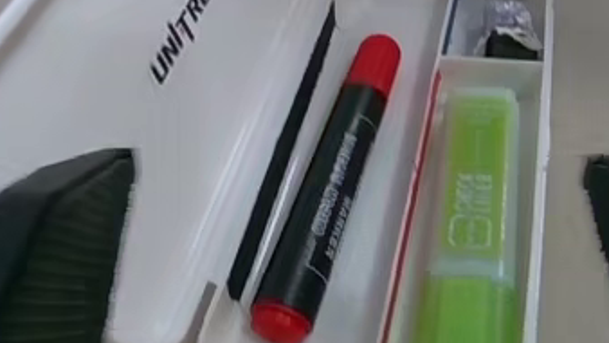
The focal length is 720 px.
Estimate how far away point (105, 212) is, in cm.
8.8
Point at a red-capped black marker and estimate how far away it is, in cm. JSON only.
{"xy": [292, 286], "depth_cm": 21.4}
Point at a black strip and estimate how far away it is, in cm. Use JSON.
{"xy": [269, 190], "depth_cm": 24.4}
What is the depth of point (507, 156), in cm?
23.8
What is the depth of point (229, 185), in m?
0.236
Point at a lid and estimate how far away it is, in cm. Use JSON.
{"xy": [157, 38], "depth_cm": 20.2}
